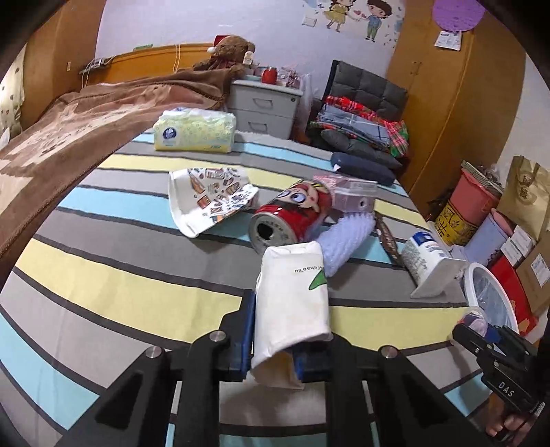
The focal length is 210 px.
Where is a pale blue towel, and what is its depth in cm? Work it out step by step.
Position in the image: (344, 237)
Edges: (329, 227), (355, 250)
Size in the image = sqrt((355 - 329)^2 + (250 - 227)^2) = 35 px
Real size: about 3.2 cm
Depth = focal length * real size / size in the image = 210 * 3.2 / 35 = 19.2 cm
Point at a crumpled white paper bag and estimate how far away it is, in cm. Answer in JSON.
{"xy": [292, 296], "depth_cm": 8.4}
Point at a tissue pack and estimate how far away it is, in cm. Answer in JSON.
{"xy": [194, 131], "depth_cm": 27.8}
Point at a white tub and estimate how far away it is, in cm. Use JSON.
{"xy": [430, 265], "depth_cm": 17.0}
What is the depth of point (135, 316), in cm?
12.0
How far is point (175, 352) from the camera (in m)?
0.07
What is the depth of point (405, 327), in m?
0.16
